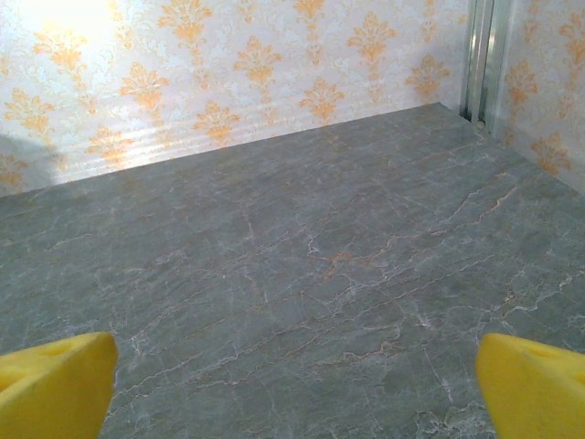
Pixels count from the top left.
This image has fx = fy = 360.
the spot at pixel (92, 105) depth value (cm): 43.8
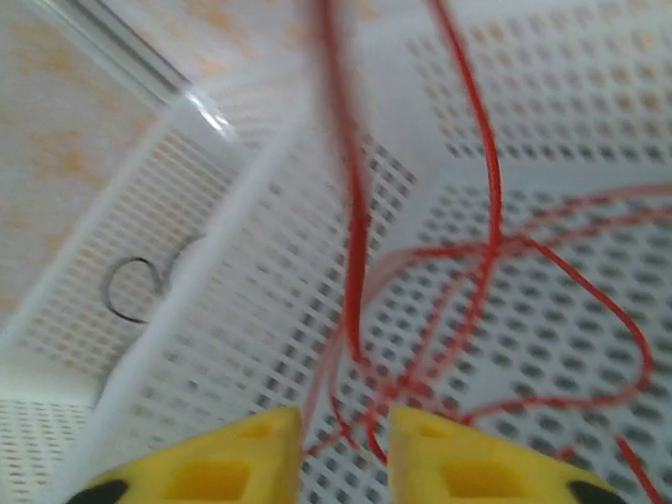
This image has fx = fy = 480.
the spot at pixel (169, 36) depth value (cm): 44.0
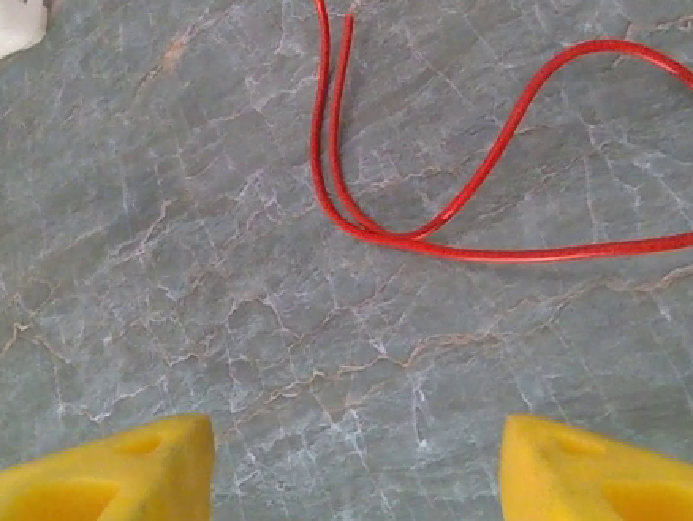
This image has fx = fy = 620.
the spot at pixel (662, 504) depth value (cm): 7.3
